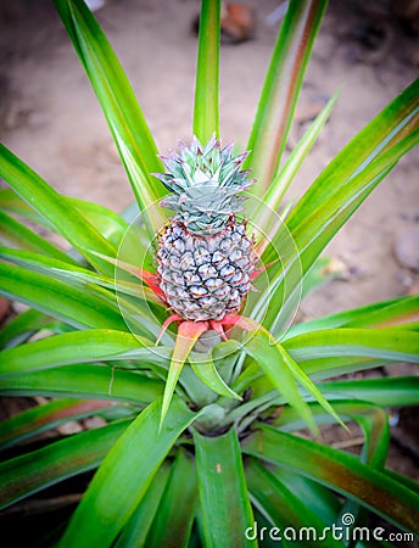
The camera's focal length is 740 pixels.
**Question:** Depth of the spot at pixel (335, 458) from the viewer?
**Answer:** Approximately 83.6cm

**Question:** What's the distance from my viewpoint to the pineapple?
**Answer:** Approximately 74.8cm

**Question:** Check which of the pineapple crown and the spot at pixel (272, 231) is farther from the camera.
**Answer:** The spot at pixel (272, 231)

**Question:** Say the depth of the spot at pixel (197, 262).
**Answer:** Approximately 75.2cm

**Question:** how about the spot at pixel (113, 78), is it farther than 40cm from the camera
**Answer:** Yes

